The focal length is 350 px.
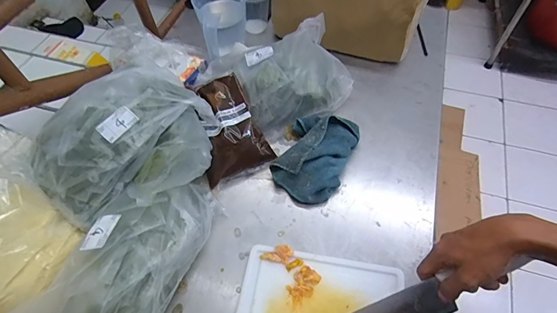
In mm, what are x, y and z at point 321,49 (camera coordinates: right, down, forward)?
(90, -225, 725)

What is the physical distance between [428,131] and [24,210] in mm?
729

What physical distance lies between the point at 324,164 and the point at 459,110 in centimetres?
110.5

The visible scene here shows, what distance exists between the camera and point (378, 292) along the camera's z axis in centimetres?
53.3

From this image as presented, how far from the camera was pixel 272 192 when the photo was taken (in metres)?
0.650

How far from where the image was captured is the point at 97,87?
0.631 m

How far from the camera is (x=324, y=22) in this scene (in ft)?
2.588

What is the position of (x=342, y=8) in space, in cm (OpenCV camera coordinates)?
(14.5, -33.3, 77.8)

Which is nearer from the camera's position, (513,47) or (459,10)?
(513,47)

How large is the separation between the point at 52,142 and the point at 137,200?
0.623ft

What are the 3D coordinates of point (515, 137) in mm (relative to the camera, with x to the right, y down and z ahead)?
(1122, -92, 1641)

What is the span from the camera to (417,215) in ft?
1.992

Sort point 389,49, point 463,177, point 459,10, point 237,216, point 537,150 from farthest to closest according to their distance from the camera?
point 459,10, point 537,150, point 463,177, point 389,49, point 237,216

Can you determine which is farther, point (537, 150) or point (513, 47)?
point (513, 47)

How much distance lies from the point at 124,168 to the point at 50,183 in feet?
0.380

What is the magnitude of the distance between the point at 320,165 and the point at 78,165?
40.1 centimetres

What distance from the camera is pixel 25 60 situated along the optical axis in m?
1.195

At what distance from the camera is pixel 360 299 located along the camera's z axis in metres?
0.530

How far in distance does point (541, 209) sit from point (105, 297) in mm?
1681

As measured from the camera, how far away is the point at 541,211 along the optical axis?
1.475 m

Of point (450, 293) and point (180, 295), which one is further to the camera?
point (180, 295)

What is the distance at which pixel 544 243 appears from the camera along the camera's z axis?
343 mm

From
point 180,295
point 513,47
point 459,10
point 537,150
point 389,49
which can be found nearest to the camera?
point 180,295
